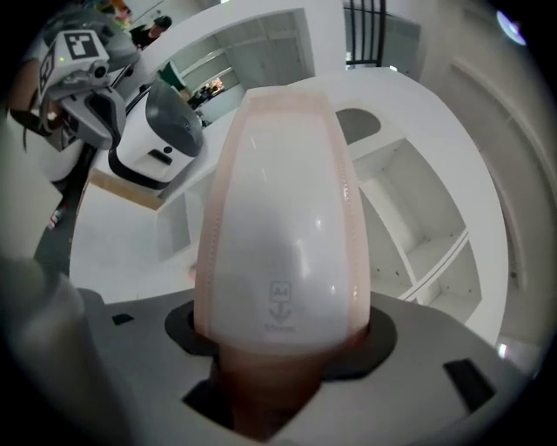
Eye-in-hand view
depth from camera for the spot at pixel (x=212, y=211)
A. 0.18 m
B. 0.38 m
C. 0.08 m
C
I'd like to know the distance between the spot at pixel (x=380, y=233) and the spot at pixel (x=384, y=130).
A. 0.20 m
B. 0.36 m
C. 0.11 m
B
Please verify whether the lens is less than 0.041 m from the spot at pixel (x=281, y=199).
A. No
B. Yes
A
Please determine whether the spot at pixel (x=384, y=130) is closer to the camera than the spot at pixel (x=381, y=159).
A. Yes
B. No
A
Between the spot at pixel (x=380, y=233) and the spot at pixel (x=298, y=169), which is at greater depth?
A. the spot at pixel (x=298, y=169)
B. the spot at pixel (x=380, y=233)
B
